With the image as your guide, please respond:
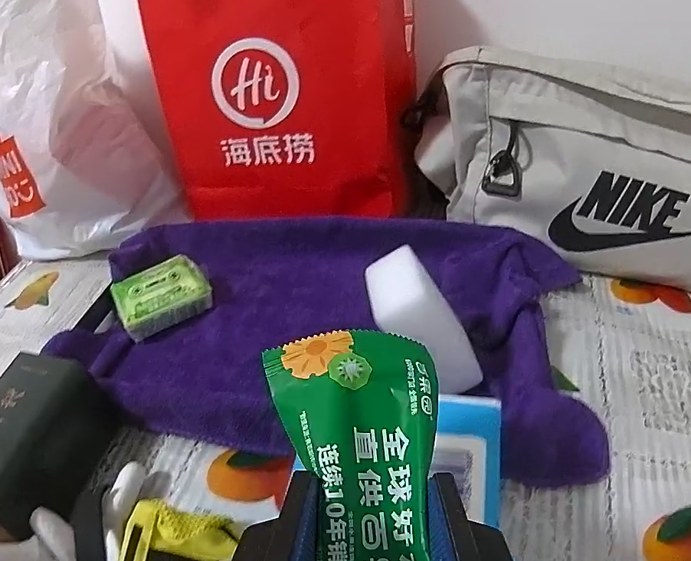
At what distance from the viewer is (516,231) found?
0.363 meters

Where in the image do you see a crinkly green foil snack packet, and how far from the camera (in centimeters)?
[367,519], 10.4 centimeters

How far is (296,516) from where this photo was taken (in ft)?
0.296

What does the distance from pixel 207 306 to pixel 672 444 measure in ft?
1.152

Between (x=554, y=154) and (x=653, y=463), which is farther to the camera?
(x=554, y=154)

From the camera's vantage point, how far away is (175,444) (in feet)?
0.884

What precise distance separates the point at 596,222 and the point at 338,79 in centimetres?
23.7

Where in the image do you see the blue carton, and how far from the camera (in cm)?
(466, 450), 18.1 cm

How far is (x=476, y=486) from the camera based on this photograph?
16.7 cm

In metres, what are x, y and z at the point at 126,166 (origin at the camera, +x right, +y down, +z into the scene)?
(-0.228, -0.127, 0.449)

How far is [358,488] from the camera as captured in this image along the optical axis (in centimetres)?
10.8

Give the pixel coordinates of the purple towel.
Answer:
[286,335]

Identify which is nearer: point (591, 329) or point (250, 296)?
point (591, 329)

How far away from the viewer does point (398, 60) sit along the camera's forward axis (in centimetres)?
38.5

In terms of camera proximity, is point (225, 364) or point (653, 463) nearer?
point (653, 463)

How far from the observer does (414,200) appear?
470mm

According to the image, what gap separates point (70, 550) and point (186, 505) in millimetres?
74

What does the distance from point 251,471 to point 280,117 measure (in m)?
0.294

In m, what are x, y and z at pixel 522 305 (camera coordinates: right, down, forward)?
(0.112, 0.013, 0.285)

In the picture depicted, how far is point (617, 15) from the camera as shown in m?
0.366
